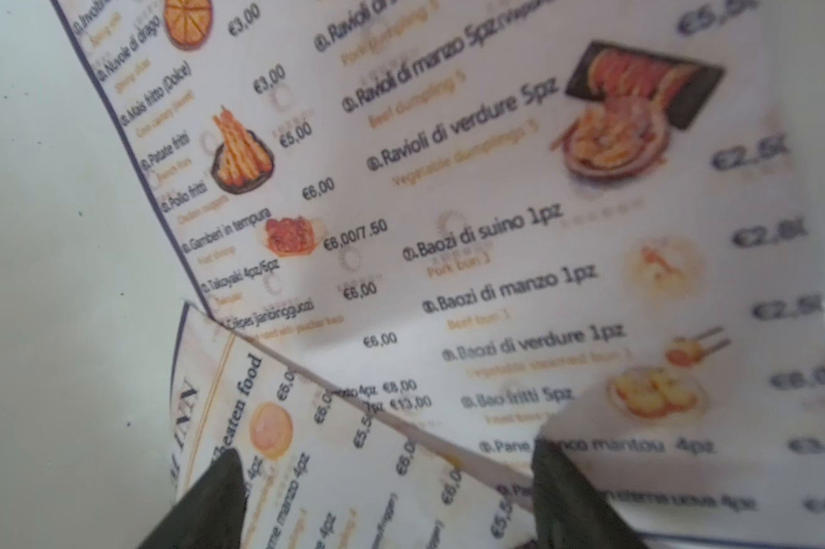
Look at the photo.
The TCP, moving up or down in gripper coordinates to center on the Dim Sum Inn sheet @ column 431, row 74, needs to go 3 inches up.
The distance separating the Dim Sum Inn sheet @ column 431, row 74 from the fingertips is 3 inches.
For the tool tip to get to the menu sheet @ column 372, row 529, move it 0 inches to the left, 1 inch down and 0 inches forward.
